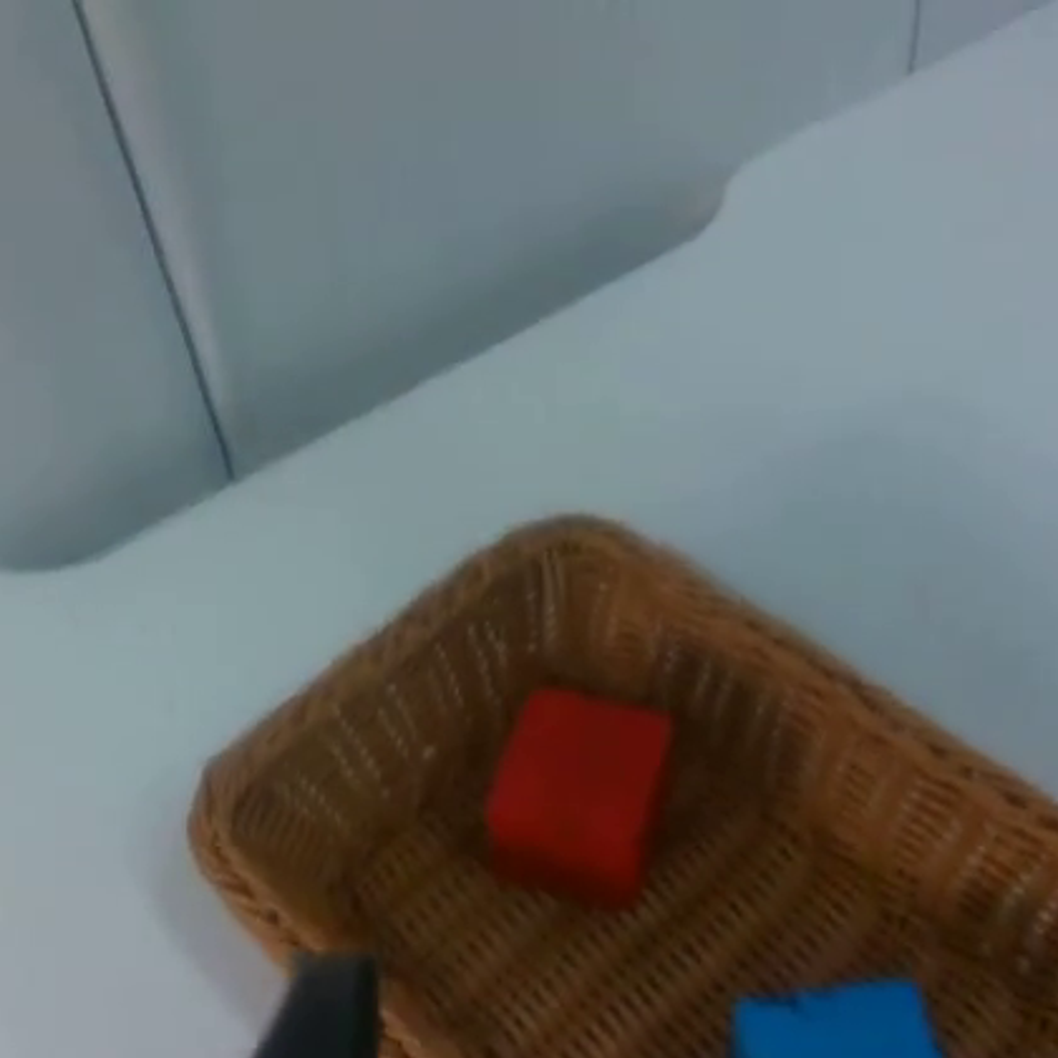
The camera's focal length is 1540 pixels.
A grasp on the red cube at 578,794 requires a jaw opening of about 51 mm.
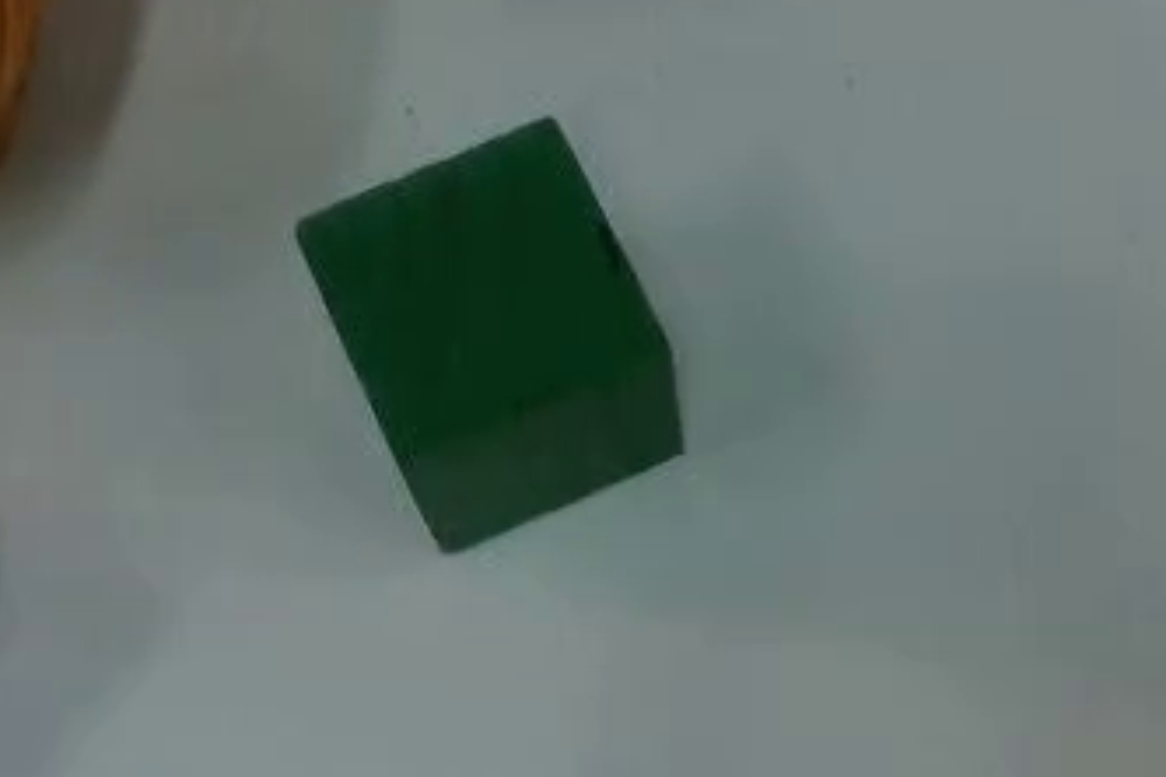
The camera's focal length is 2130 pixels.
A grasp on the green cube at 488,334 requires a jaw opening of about 48 mm.
